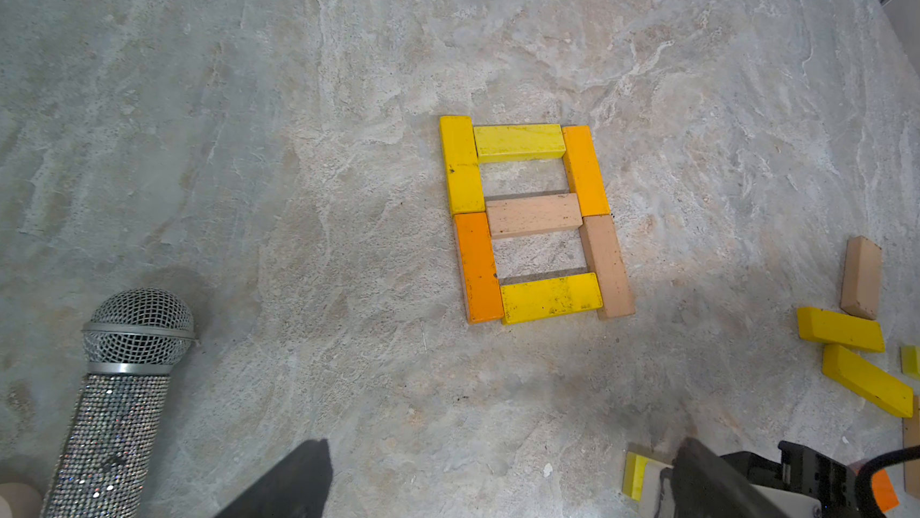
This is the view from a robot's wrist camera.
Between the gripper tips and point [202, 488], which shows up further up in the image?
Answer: In the image, the gripper tips appear further up.
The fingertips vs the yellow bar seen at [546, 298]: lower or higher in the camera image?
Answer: In the camera image, the fingertips appear lower than the yellow bar seen at [546, 298].
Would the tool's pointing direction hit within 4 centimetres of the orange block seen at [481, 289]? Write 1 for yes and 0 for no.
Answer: 0
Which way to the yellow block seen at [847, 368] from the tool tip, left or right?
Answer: Right, I think.
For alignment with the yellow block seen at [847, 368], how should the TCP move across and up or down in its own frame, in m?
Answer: Shift 0.338 metres right and 0.169 metres down.
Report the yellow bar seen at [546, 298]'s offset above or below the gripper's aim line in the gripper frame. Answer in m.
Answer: Move 0.086 metres down.
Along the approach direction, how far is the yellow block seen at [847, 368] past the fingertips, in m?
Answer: That'd be 0.199 metres.
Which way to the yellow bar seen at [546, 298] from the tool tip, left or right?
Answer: From what I can see, right.
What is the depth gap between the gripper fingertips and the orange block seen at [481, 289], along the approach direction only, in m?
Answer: Roughly 0.184 metres.
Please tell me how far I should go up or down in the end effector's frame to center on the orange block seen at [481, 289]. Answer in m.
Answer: Shift 0.075 metres down.
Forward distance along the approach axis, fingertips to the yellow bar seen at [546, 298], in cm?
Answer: About 18.8 centimetres along the axis.
